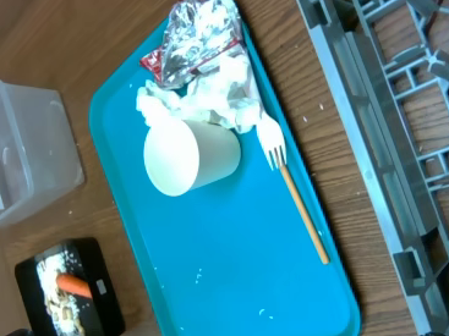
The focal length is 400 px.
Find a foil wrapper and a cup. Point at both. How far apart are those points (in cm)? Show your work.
Foil wrapper: at (203, 25), depth ≈ 40.0 cm
Cup: at (190, 148), depth ≈ 37.0 cm
Difference across the image ≈ 13.0 cm
Depth difference = 40.0 − 37.0 = 3.0 cm
Straight-line distance = √(difference across the image² + depth difference²) = √(13.0² + 3.0²) = 13.3 cm
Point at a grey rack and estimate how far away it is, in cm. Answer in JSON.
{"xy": [408, 174], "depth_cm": 29.4}
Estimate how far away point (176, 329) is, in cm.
56.1
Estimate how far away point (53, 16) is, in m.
0.632
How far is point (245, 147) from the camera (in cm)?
43.2
